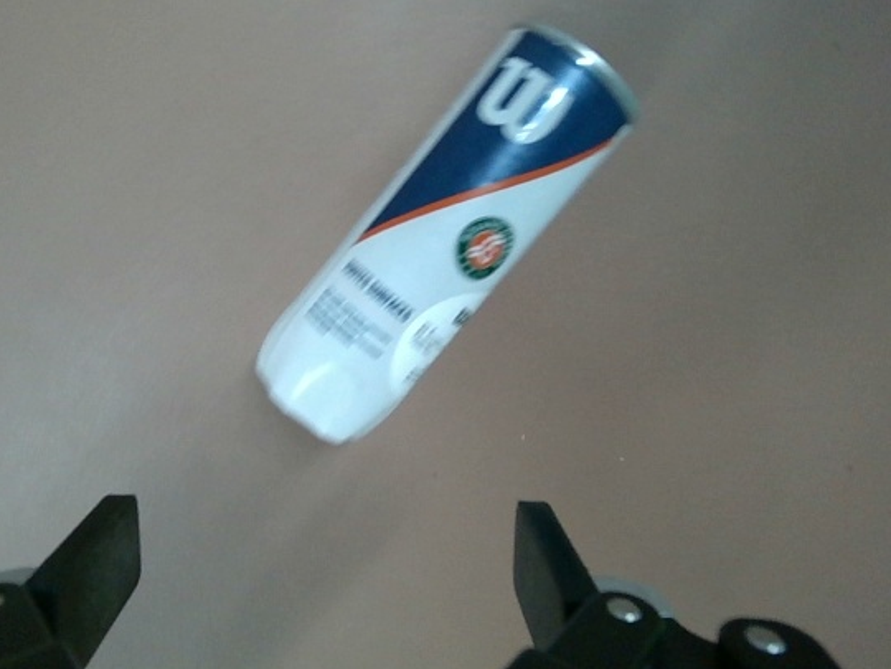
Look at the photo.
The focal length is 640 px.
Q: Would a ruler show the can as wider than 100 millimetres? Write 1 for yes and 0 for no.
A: 0
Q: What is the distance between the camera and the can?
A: Roughly 276 millimetres.
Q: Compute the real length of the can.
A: Roughly 211 millimetres.
